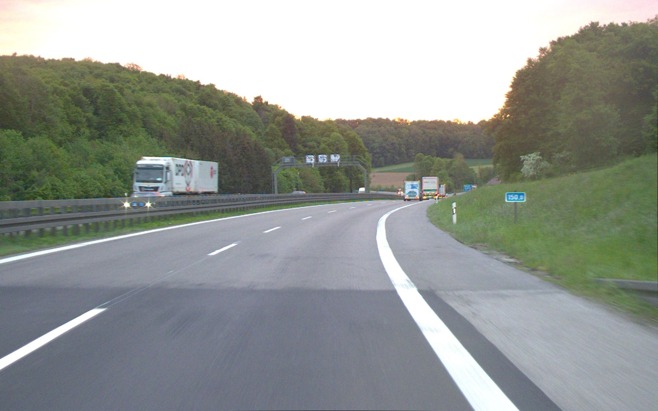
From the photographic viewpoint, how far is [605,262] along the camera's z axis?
19.2 m

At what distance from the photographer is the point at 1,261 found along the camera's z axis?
2381cm

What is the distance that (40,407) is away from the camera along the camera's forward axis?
8316mm

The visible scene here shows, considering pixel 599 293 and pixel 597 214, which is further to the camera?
pixel 597 214

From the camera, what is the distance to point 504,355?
10987 millimetres

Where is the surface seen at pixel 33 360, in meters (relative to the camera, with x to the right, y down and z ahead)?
(-2.64, 1.42, 10.57)

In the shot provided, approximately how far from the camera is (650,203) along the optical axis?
1080 inches

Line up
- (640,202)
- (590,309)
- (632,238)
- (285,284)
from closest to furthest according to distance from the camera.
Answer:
1. (590,309)
2. (285,284)
3. (632,238)
4. (640,202)

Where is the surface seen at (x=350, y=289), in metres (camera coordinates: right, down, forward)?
(0.36, 1.36, 18.17)

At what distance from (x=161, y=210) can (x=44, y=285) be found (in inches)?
1038

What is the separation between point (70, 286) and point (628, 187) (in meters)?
18.7

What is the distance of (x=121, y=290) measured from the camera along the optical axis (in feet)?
58.1

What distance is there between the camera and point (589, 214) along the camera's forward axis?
30.6 m

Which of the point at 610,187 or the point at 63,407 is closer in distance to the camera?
the point at 63,407

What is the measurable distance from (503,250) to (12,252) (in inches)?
466

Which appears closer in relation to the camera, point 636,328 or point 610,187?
point 636,328

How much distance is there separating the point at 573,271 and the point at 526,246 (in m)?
6.95

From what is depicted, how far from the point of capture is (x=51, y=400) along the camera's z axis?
8623 millimetres

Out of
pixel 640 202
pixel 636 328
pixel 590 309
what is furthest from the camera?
pixel 640 202

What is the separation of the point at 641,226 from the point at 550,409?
653 inches

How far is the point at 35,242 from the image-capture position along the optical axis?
95.8 ft

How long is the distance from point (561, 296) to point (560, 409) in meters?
8.62

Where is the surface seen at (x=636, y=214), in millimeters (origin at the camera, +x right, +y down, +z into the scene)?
(6649, 278, 25244)
